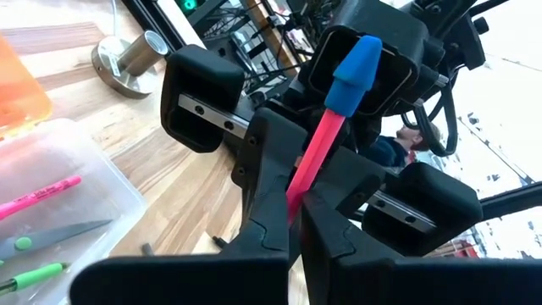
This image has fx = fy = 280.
[request] The pink marker at column 38, row 195: how much farther than the pink pencil at column 318, row 152?
[reply] Around 15.2 cm.
[request] What's the distance to the blue cap at column 356, row 72 from the camera position?
[reply] Around 8.7 cm.
[request] So how far is the pink pencil at column 318, row 152 from the blue cap at column 356, row 72?
[reply] Around 2.9 cm.
